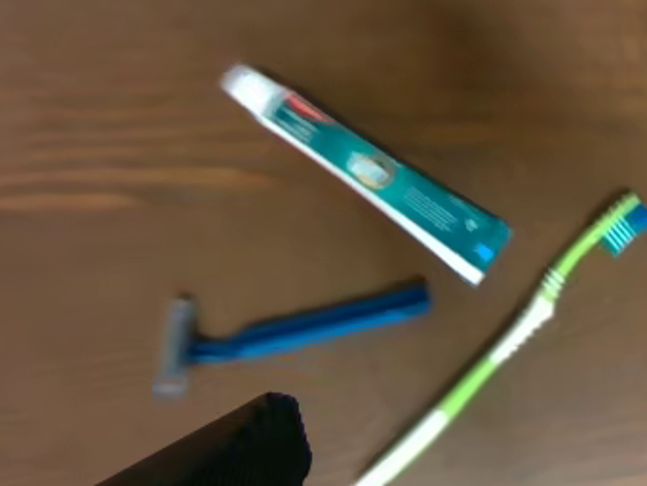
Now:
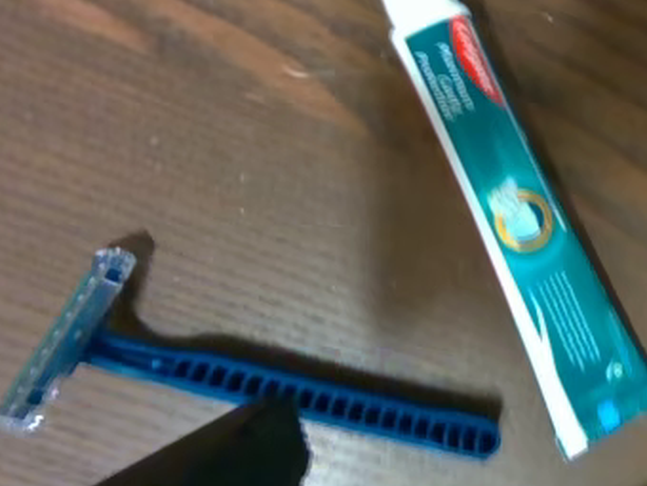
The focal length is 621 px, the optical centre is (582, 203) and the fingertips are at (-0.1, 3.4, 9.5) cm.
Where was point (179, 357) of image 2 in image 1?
[237, 340]
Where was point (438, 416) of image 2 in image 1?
[388, 300]
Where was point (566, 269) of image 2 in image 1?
[413, 185]
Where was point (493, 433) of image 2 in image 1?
[424, 293]
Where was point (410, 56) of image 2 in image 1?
[272, 123]
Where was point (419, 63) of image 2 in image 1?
[279, 124]
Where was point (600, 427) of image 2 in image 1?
[484, 261]
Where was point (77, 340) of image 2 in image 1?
[179, 345]
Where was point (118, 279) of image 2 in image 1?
[185, 312]
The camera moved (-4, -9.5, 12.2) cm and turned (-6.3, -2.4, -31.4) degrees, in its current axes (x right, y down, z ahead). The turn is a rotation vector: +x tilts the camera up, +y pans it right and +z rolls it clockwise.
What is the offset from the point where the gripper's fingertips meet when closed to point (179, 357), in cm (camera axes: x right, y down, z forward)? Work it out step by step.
Same point in image 1: (237, 340)
Lens distortion: small
With the camera's turn undone = (237, 340) rotated by (6.3, 2.4, 31.4) degrees = (267, 84)
Shift in y = 84 - 357 = -273 px
Pixels from centre = 84 - 203 = -119 px
Depth = (focal length * move down - pixels from centre * move ahead) / shift = (621 * (-9.5) - (-119) * 12.2) / (-273) = (-5899.5 - (-1451.8)) / (-273) = -4447.7 / (-273) = 16.3 cm
Right of the camera = (x - centre x) * depth / focal length = (179 - 582) * 16.3 / 621 = -10.6 cm
Down from the camera = (y - centre y) * depth / focal length = (357 - 203) * 16.3 / 621 = 4.0 cm
From the fingertips = (right, down, depth) - fingertips = (-10.6, 4.0, 16.3) - (-0.1, 3.4, 9.5) = (-10.5, 0.6, 6.8) cm
Between the fingers? no
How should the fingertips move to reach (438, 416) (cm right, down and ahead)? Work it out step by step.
Same point in image 1: (388, 300)
Lens distortion: small
With the camera's turn undone = (388, 300) rotated by (6.3, 2.4, 31.4) degrees = (412, 127)
Shift in y = 127 - 416 = -289 px
Pixels from centre = 127 - 203 = -76 px
Depth = (focal length * move down - pixels from centre * move ahead) / shift = (621 * (-9.5) - (-76) * 12.2) / (-289) = (-5899.5 - (-927.2)) / (-289) = -4972.3 / (-289) = 17.2 cm
Right of the camera = (x - centre x) * depth / focal length = (438 - 582) * 17.2 / 621 = -4.0 cm
Down from the camera = (y - centre y) * depth / focal length = (416 - 203) * 17.2 / 621 = 5.9 cm
From the fingertips = (right, down, depth) - fingertips = (-4.0, 5.9, 17.2) - (-0.1, 3.4, 9.5) = (-3.9, 2.5, 7.7) cm
Between the fingers? no
